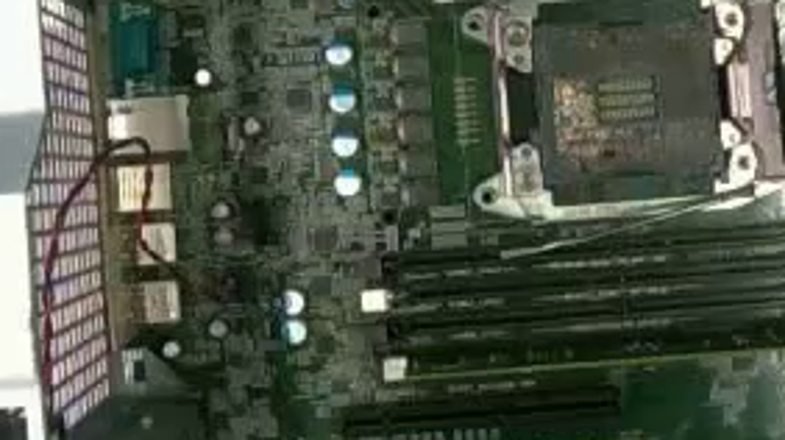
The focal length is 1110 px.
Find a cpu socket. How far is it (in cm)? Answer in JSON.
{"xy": [636, 87], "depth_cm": 35.9}
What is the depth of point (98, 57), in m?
0.331
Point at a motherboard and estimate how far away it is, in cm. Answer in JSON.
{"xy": [580, 179], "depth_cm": 35.6}
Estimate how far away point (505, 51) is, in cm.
35.8
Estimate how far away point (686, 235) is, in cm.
35.8
